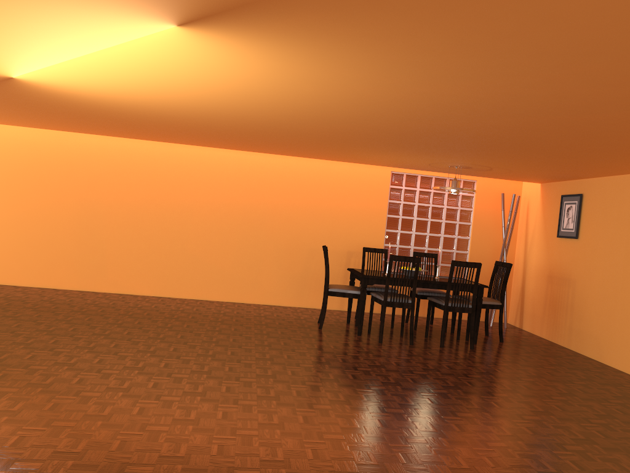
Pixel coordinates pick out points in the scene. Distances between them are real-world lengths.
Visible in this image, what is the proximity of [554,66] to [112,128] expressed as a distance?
411 centimetres

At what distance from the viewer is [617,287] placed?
486 centimetres

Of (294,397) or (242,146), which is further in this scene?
(242,146)

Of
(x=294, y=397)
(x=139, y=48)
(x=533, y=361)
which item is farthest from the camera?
(x=533, y=361)

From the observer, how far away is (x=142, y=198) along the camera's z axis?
244 inches

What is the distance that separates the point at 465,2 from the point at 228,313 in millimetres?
4496

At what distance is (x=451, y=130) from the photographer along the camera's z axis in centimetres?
358

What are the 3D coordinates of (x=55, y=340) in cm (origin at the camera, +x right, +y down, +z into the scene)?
(-187, 75, 393)

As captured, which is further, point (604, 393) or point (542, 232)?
point (542, 232)

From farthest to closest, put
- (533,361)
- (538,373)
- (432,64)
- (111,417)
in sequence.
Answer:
(533,361) → (538,373) → (111,417) → (432,64)

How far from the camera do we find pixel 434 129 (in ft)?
11.9

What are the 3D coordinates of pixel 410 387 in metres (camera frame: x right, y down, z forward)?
(0.63, 1.00, 3.61)

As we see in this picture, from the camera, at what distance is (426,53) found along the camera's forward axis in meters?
2.08

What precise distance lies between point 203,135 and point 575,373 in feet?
12.4

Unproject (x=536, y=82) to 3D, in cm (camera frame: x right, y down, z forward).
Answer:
(95, -66, 233)

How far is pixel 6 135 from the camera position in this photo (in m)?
6.01

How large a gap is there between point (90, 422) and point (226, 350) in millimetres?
1628

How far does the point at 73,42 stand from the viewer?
239 centimetres

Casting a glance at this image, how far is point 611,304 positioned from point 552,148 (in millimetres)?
1887

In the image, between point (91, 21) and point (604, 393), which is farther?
point (604, 393)

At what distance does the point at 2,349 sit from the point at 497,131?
11.5ft

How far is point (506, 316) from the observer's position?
21.0 feet

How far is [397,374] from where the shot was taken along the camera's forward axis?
3900 mm
